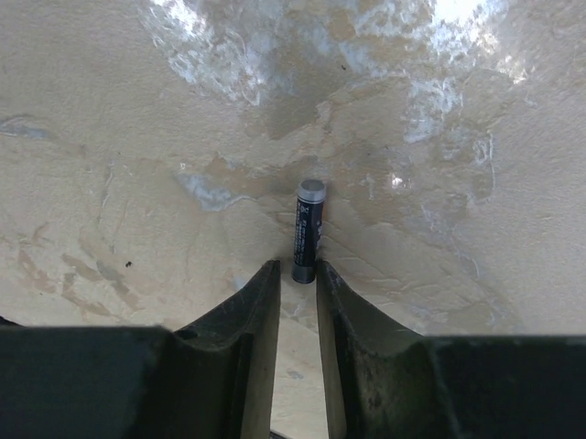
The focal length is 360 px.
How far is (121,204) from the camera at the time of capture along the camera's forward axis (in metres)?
0.142

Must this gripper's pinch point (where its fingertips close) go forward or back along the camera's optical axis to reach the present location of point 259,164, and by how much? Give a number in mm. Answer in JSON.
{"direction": "back", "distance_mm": 23}

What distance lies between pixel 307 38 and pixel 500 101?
0.200ft

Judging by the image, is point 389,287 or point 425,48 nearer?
point 425,48

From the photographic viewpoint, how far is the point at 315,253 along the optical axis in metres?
0.143

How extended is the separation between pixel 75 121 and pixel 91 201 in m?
0.033

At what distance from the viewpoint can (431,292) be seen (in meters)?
0.153

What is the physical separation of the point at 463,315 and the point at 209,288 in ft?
0.375

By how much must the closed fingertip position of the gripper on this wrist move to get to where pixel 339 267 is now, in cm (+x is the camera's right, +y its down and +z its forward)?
(1.8, 0.0, 0.0)

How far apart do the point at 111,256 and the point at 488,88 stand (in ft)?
0.521

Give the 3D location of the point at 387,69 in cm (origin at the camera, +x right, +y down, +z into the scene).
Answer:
(2.6, -4.6, 10.6)

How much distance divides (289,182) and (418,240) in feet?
0.178

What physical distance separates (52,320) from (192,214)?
11.4 cm

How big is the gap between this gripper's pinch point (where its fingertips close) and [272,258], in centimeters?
1.1

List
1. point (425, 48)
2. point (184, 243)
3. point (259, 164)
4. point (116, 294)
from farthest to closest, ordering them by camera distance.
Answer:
point (116, 294) → point (184, 243) → point (259, 164) → point (425, 48)

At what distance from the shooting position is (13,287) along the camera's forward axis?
17.6cm

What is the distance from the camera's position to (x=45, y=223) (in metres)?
0.151

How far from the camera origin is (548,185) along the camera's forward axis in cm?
12.1

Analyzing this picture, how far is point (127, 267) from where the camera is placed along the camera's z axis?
16.1 cm

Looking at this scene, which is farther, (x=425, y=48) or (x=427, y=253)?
(x=427, y=253)

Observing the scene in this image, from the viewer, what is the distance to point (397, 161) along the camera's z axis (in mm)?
121

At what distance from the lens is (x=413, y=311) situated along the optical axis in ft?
0.525

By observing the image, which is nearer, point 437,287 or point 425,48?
point 425,48

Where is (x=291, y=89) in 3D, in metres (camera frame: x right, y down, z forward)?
(-0.003, -0.042, 0.111)

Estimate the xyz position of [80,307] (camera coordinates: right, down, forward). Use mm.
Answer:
(-111, 42, 180)

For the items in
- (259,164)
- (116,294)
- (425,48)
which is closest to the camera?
(425,48)

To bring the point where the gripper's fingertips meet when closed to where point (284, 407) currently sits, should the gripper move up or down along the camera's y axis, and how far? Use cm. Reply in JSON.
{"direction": "down", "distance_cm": 9.2}
